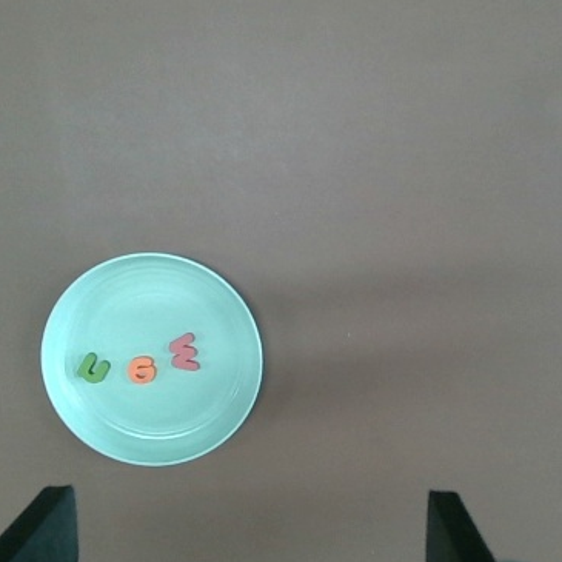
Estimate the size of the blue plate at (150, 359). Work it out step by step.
True size: about 19.9 cm
Edges: (42, 359), (262, 359)
Size in the image = 262 - 42 = 220 px
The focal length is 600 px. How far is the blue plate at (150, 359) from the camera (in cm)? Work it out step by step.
Distance from the camera = focal length * true size / size in the image = 600 * 19.9 / 220 = 54.3 cm
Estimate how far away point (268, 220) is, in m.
0.551
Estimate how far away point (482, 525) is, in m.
0.600
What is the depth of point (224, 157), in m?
0.542
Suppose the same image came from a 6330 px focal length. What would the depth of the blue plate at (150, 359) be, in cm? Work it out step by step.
Distance from the camera = focal length * true size / size in the image = 6330 * 19.9 / 220 = 572.6 cm
